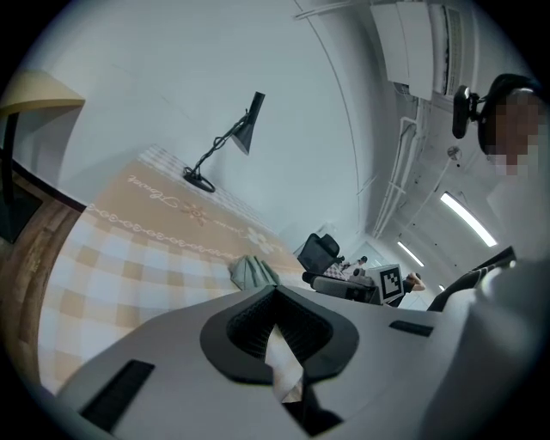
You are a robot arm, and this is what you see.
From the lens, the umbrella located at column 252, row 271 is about 11.1 inches away.
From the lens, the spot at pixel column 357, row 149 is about 51.1 inches away.
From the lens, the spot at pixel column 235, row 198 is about 35.8 inches away.
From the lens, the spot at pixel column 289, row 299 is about 3.2 inches away.
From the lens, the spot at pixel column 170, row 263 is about 7.6 inches away.
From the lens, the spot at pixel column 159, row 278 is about 6.1 inches away.
